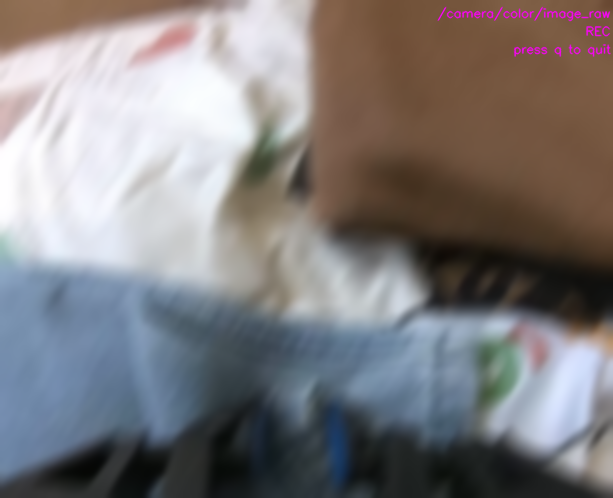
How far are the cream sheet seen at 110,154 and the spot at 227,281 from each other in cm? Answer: 15.1
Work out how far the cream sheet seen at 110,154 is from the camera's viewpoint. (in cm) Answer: 25.5
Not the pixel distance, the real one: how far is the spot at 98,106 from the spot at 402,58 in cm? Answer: 25.7
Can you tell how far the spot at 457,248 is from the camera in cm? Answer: 18.7
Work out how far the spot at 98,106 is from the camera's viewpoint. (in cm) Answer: 30.3
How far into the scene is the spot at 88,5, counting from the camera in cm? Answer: 46.8
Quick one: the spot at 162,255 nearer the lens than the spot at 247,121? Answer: yes
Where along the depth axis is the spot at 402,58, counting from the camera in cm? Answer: 16.9
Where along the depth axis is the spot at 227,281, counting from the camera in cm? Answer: 17.5
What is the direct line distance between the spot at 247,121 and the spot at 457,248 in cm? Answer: 13.9
